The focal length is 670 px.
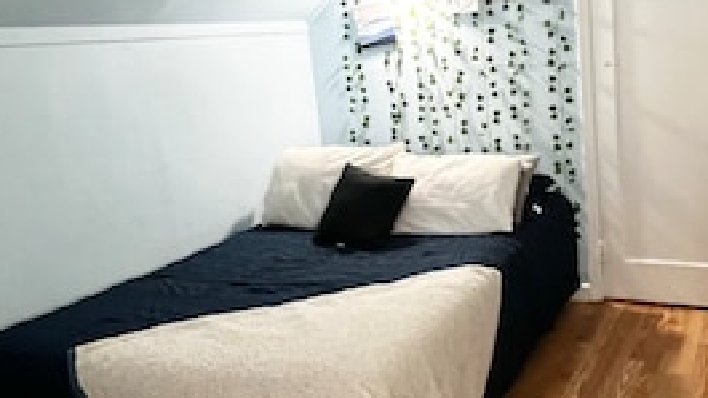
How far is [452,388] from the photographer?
205 centimetres

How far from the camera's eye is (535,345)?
2.92 metres

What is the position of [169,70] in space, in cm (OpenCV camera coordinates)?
(-76, -59, 329)

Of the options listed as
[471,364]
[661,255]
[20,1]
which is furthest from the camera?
[661,255]

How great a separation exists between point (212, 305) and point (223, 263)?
528 millimetres

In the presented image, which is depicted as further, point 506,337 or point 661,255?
point 661,255

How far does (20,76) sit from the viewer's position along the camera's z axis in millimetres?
2762

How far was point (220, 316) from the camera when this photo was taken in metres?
2.42

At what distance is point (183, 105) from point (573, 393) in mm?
2159

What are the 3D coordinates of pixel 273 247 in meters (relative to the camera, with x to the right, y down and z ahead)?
(-0.31, 0.20, 3.23)

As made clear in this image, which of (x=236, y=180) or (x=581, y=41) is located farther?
(x=236, y=180)

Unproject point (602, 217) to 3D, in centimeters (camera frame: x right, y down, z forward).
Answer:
(127, 10, 321)

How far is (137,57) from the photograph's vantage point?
10.3ft

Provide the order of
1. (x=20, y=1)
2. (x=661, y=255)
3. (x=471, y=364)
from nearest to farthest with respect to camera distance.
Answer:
(x=471, y=364)
(x=20, y=1)
(x=661, y=255)

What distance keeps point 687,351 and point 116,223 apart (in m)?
2.46

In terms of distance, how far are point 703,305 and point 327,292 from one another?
187 centimetres

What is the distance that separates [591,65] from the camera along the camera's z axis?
3.04 meters

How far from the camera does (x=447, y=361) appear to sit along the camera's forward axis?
80.6 inches

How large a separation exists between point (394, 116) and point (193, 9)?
1122 mm

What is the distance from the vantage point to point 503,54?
329cm

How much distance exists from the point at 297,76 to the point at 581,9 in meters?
1.65

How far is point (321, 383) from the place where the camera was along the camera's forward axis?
1843 millimetres
